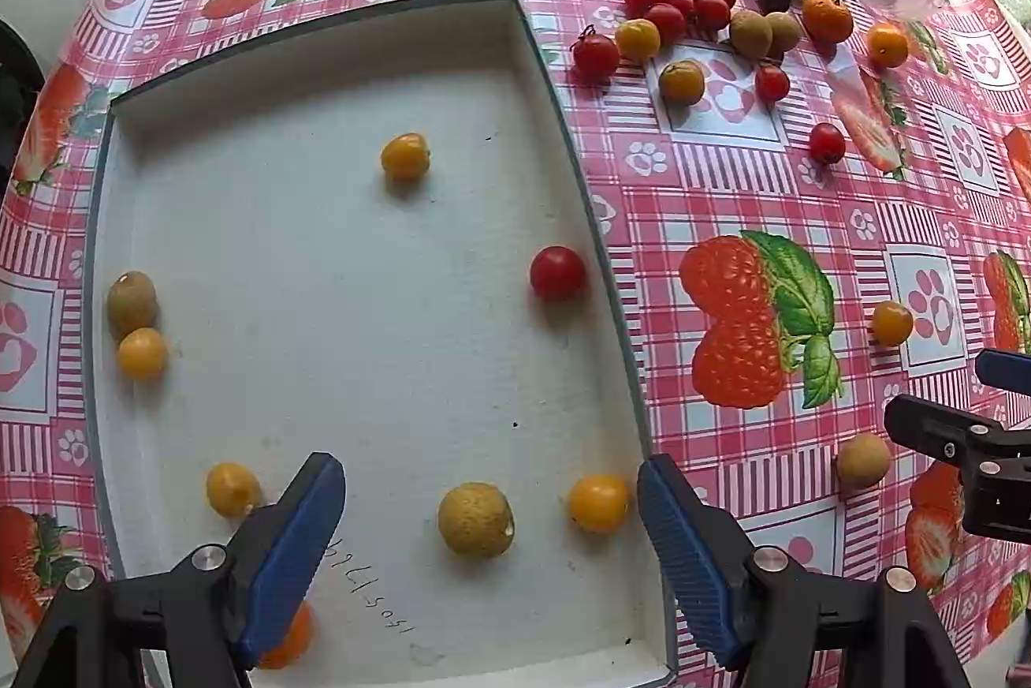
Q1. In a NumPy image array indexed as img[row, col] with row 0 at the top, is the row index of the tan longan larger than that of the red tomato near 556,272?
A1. yes

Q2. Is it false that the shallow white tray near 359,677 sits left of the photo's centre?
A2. no

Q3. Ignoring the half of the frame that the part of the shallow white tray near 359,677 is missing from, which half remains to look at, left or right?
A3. left

